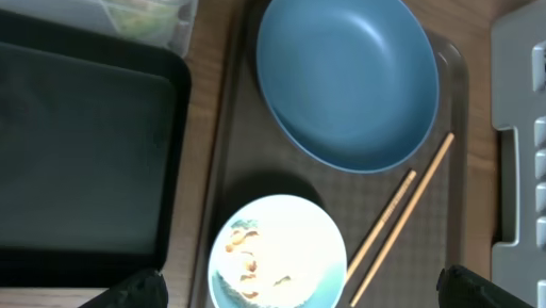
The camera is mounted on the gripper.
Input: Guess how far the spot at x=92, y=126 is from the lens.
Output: 29.8 centimetres
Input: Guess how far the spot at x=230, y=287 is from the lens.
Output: 30.3 centimetres
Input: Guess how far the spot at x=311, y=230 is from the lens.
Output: 31.5 centimetres
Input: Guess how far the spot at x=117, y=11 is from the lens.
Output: 30.2 centimetres
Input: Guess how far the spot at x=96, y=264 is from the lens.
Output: 28.4 centimetres
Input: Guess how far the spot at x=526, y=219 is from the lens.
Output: 38.0 centimetres
